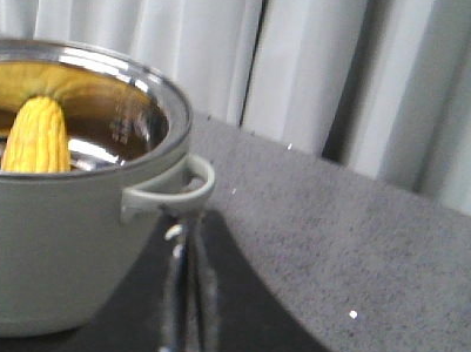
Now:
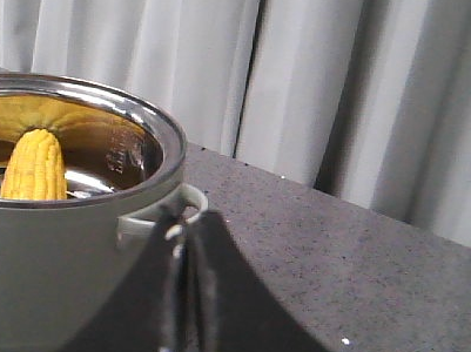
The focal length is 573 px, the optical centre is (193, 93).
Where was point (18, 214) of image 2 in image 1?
[19, 187]
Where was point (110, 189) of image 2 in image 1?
[115, 159]
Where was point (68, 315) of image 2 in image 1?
[72, 288]
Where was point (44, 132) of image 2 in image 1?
[46, 100]
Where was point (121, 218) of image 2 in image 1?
[125, 191]
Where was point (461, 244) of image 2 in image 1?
[470, 216]
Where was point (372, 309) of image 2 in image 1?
[380, 281]
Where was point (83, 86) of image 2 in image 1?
[87, 51]
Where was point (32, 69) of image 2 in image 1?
[35, 34]
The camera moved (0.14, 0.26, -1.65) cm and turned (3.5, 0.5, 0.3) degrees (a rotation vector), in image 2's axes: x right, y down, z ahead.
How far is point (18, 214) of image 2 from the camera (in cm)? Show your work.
In image 1: (19, 187)
Lens distortion: small
Corrected for the turn = (19, 187) rotated by (-3.5, -0.5, -0.3) degrees = (12, 225)
Disparity in y = 225 - 214 = 11 px
Pixels from centre = 225 - 93 = 132 px
Depth = (focal length · move down - pixels from centre · move ahead) / disparity = (573 · 0.26 - 132 · (-1.65)) / 11 = (148.98 - (-217.8)) / 11 = 366.78 / 11 = 33.3 cm
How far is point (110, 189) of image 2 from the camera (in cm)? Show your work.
In image 1: (115, 159)
Lens distortion: small
Corrected for the turn = (115, 159) rotated by (-3.5, -0.5, -0.3) degrees = (110, 195)
Disparity in y = 195 - 189 = 6 px, too small to triangulate
Depth by eye ≈ 54.2 cm
